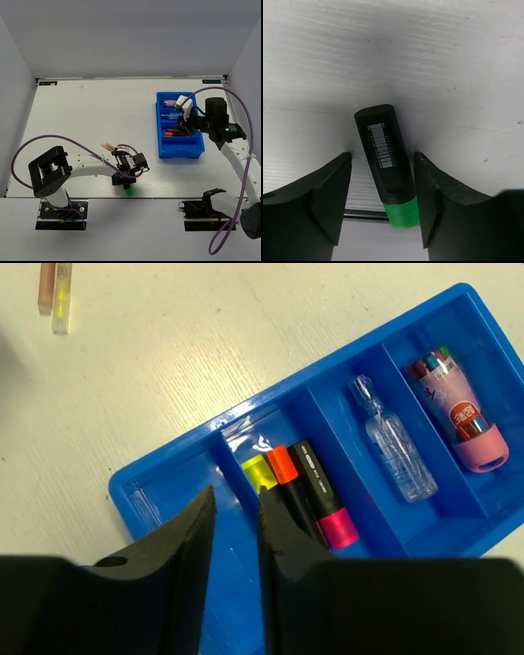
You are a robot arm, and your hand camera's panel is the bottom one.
- the bin at (160, 495) horizontal side vs hand: Left
- tool tip to the pink tube at (460, 411): 29.2 centimetres
- forward gap from fingertips along the approach axis to the bin at (160, 495): 10.2 centimetres
